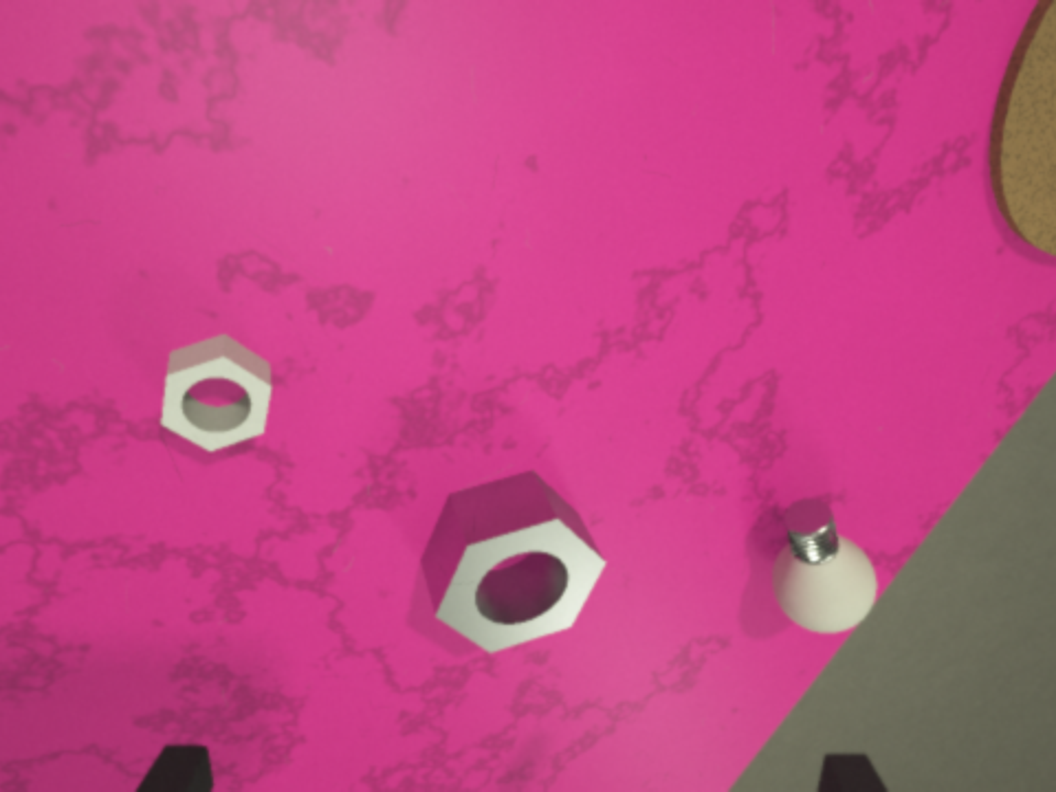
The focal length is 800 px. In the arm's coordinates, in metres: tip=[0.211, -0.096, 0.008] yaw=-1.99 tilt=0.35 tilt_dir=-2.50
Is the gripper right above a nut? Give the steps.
Nut: pixel (515, 588)
Going straight down, the gripper lands at: (426, 485)
Error right in the image ≈ 0.021 m
Error up in the image ≈ -0.033 m
Image right, in the arm's axes = (cos(yaw), sin(yaw)) = (cos(-1.99), sin(-1.99)) = (-0.407, -0.913)
Image up, in the arm's axes = (-sin(yaw), cos(yaw)) = (0.913, -0.407)
Move = error right · image right + error up · image up = 0.021 · (-0.407, -0.913) + (-0.033) · (0.913, -0.407) = (-0.039, -0.006) m
New position = tip + move = (0.211, -0.096) + (-0.039, -0.006) = (0.172, -0.102) m
Distance to move = √((-0.039)² + (-0.006)²) = 0.039 m
Lined up (within 0.02 m)? 0.039 ≥ 0.02, so no
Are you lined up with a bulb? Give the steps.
Bulb: pixel (821, 570)
Going straight down, the gripper lands at: (426, 485)
Error right in the image ≈ 0.108 m
Error up in the image ≈ -0.037 m
Image right, in the arm's axes = (cos(yaw), sin(yaw)) = (cos(-1.99), sin(-1.99)) = (-0.407, -0.913)
Image up, in the arm's axes = (-sin(yaw), cos(yaw)) = (0.913, -0.407)
Move = error right · image right + error up · image up = 0.108 · (-0.407, -0.913) + (-0.037) · (0.913, -0.407) = (-0.078, -0.084) m
New position = tip + move = (0.211, -0.096) + (-0.078, -0.084) = (0.133, -0.180) m
Distance to move = √((-0.078)² + (-0.084)²) = 0.115 m
Lined up (within 0.02 m)? 0.115 ≥ 0.02, so no
